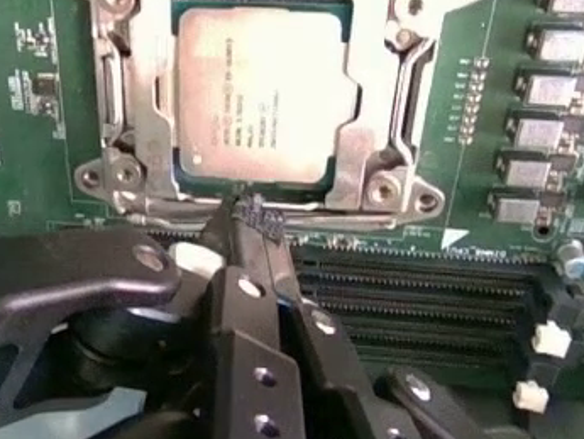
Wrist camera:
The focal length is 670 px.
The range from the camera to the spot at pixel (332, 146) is 18 centimeters.
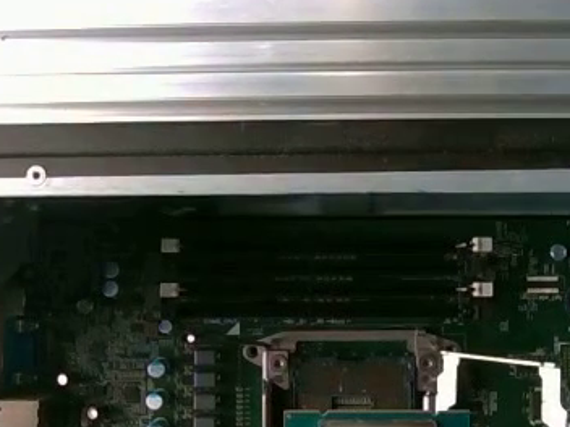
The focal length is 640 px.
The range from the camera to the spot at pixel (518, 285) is 30 centimeters.
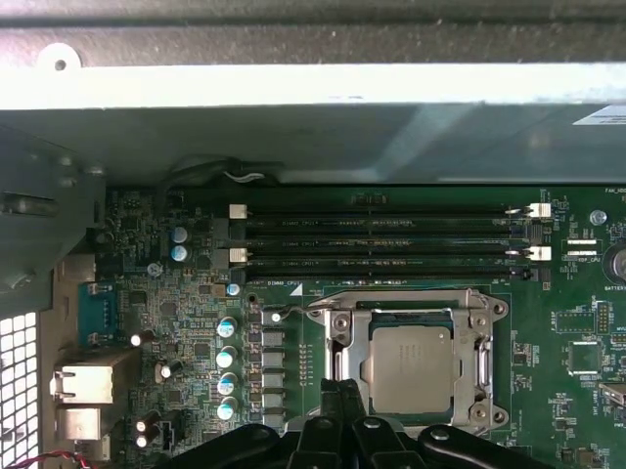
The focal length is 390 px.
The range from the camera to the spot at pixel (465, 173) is 17 centimeters.
